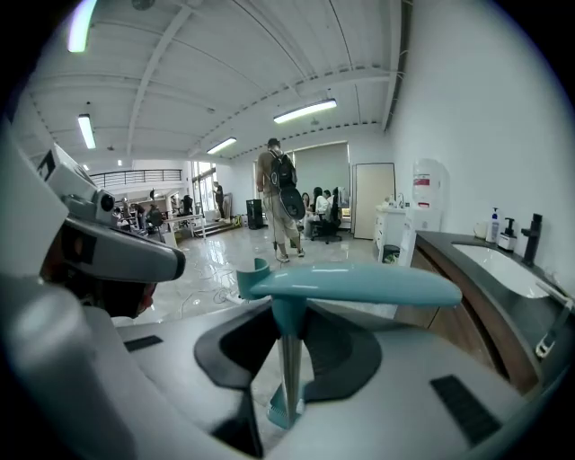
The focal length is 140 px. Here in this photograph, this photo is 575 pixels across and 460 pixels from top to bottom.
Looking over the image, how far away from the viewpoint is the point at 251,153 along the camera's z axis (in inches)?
175.18

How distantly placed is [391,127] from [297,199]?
3.01 metres

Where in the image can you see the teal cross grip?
(359, 286)

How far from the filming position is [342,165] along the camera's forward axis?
342.4 cm

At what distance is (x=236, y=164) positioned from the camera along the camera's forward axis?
4.86m

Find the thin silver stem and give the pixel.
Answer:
(289, 368)

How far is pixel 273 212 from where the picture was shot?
76.78 inches

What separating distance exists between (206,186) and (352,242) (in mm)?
5646

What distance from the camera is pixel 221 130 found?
2.68 m

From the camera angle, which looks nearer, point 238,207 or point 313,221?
point 313,221

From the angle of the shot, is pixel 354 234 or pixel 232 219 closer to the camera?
pixel 354 234

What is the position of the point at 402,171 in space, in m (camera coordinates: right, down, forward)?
(2.124, -1.159, 1.985)

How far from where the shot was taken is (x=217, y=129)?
259.6cm

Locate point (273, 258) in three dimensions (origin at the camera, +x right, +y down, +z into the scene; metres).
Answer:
(-0.275, 0.446, 2.282)

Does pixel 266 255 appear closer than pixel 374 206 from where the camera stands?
Yes

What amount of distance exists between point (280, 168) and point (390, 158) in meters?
2.90

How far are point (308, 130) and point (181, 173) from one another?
5354 millimetres

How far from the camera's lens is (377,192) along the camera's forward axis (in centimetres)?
275.9

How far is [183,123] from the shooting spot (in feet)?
6.59
